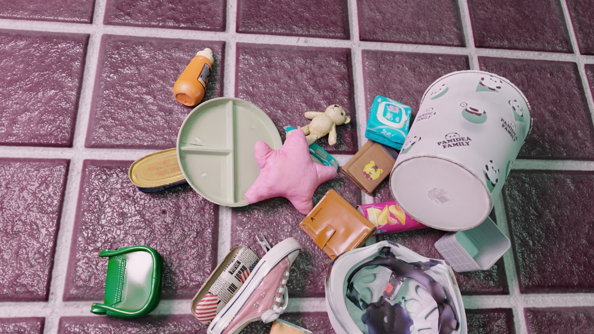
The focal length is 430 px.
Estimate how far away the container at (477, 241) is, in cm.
87.3
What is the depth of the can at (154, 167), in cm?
87.8
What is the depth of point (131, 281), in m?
0.757
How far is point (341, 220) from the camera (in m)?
0.843
